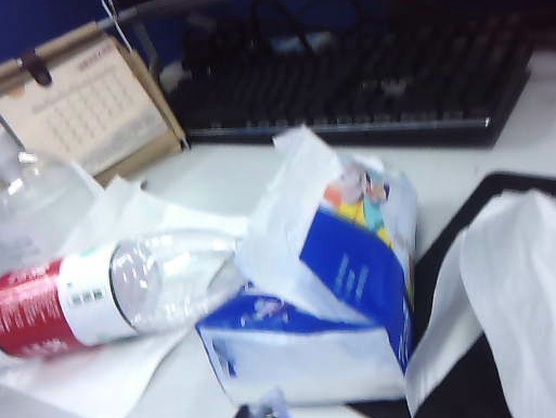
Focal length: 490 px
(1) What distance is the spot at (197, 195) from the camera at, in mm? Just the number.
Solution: 479
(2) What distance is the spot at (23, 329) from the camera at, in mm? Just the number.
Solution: 318
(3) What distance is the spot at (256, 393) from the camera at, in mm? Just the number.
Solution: 251
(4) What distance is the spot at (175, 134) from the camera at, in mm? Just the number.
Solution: 574
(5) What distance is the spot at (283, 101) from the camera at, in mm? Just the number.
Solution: 496
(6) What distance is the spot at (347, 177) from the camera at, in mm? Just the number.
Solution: 257
